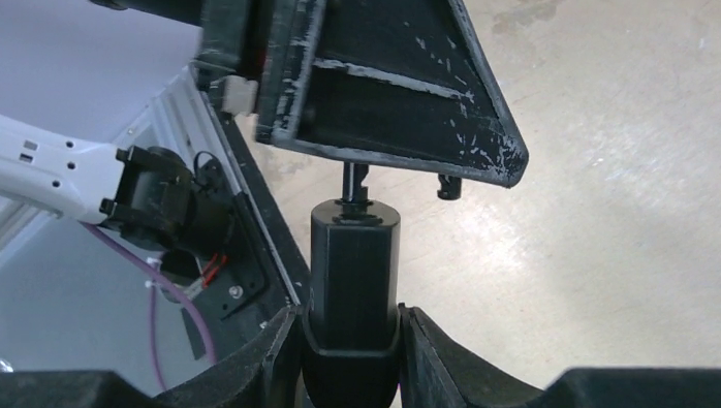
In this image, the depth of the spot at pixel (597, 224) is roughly 338 millimeters.
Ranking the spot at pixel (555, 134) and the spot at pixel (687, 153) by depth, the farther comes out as the spot at pixel (555, 134).
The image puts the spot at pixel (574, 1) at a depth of 413 millimeters.
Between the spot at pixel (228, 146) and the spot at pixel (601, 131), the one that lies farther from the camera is the spot at pixel (228, 146).
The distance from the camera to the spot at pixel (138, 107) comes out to 685 millimeters.
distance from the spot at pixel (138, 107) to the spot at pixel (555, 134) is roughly 594 millimeters
